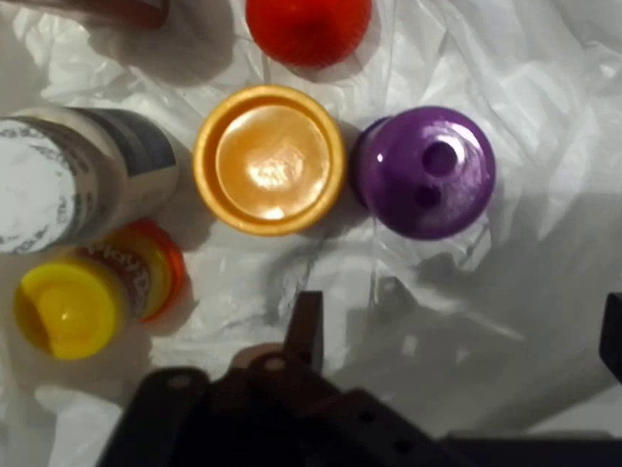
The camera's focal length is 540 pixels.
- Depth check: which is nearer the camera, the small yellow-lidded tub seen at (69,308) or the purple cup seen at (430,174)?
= purple cup
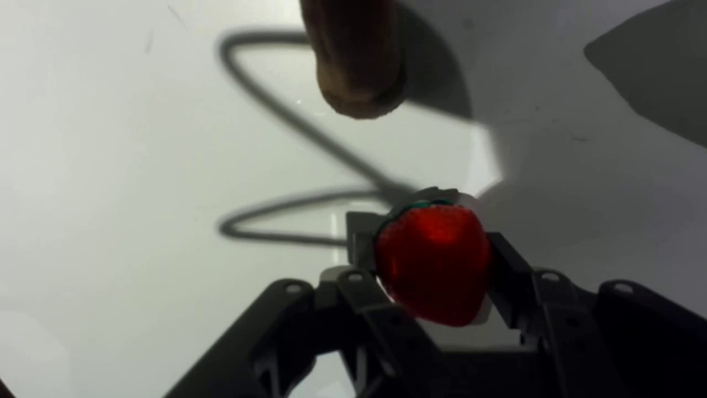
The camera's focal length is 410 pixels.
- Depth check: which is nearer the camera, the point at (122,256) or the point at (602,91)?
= point at (602,91)
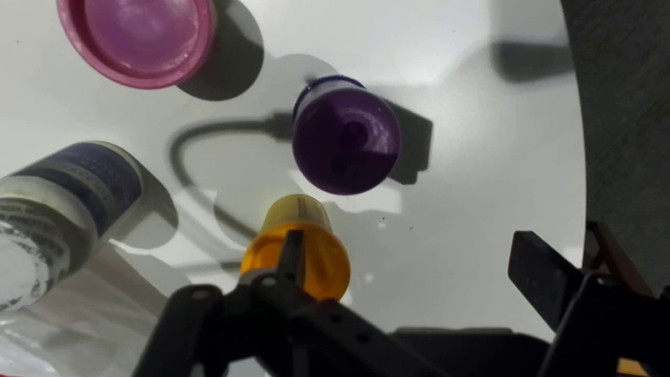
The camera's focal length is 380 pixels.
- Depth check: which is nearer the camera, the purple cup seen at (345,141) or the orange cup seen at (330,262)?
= purple cup
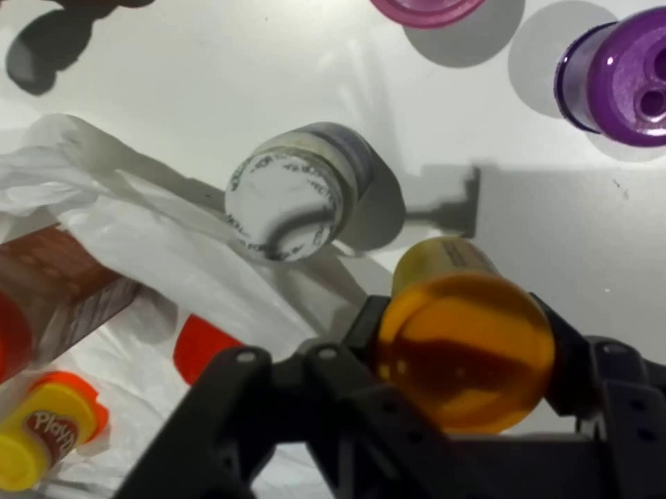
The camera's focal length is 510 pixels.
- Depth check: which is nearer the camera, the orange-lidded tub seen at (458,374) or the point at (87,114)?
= orange-lidded tub seen at (458,374)
